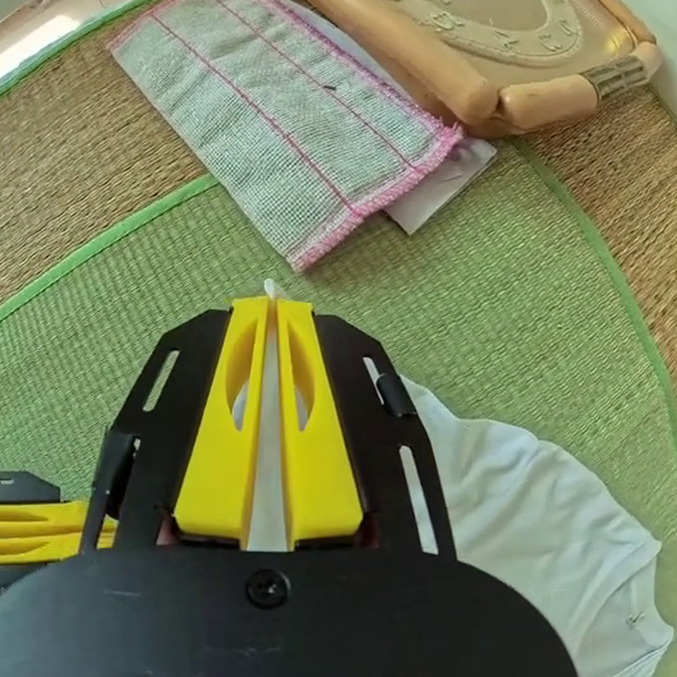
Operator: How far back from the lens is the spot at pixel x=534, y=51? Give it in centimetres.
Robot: Its depth is about 20.0 cm.
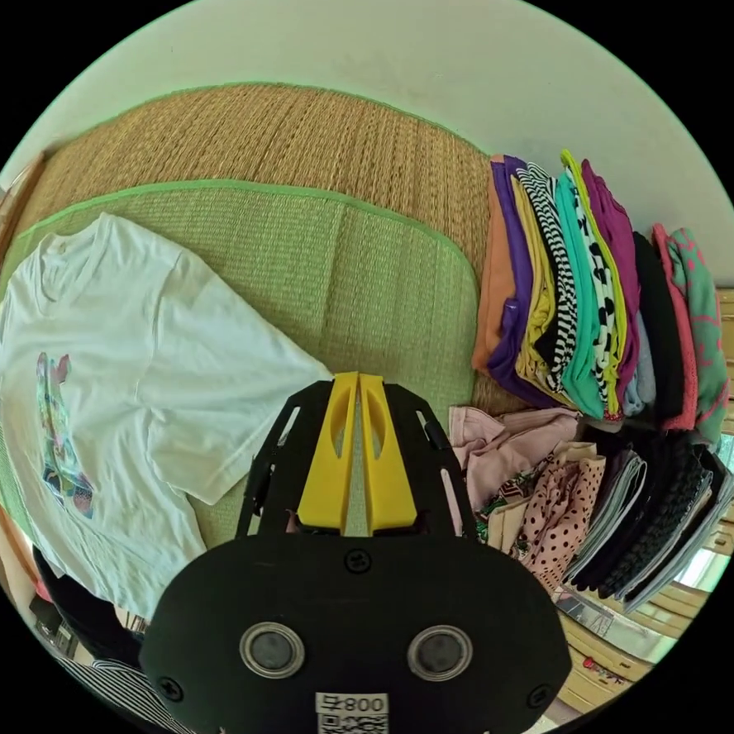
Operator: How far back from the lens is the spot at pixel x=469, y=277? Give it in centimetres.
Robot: Its depth is about 28.3 cm.
